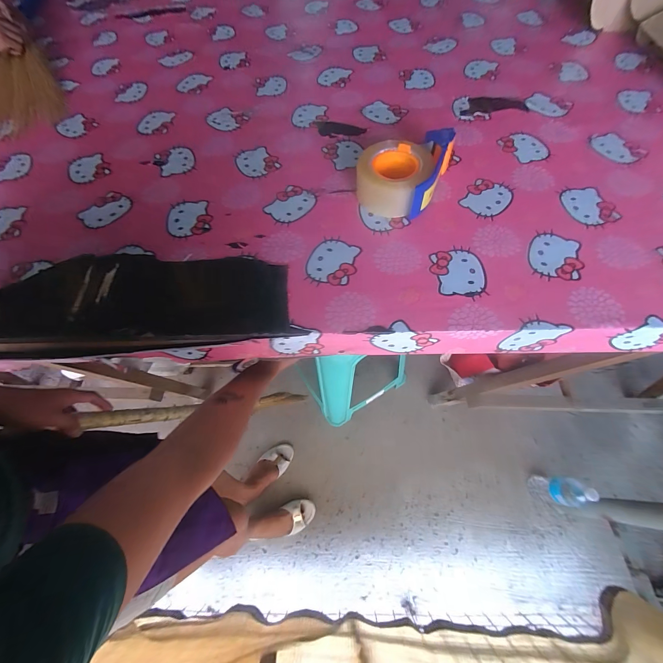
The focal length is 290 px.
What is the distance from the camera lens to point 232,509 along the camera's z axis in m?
0.669

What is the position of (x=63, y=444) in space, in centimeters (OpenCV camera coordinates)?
(-42.3, 17.9, 46.3)

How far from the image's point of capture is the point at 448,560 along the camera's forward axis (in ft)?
3.282

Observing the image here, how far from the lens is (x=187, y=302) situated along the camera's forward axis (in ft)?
1.386

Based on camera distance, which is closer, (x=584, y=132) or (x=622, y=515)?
(x=584, y=132)

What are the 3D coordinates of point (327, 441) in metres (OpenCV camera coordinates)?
(-0.016, 0.440, 1.180)

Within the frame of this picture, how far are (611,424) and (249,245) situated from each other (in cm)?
153.8

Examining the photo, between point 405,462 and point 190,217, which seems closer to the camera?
point 190,217

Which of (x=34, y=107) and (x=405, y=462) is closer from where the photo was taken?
(x=34, y=107)

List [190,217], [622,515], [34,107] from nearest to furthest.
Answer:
[190,217]
[34,107]
[622,515]

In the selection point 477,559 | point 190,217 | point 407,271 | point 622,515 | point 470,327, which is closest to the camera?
point 470,327

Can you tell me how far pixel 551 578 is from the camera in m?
0.972

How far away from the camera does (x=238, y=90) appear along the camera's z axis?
665 mm

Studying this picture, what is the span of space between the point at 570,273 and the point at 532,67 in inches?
23.49

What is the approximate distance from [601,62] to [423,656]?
57.70 inches

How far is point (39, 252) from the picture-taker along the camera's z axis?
475 mm

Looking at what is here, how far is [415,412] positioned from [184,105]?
1.198 metres

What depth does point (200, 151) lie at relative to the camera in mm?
565

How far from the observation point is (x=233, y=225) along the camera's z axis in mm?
480

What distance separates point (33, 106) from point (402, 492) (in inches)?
59.20

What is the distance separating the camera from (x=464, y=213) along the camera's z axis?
18.71 inches

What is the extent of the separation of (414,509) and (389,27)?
148.8 centimetres

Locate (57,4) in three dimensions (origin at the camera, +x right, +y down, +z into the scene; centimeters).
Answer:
(-84.8, -101.2, 90.9)
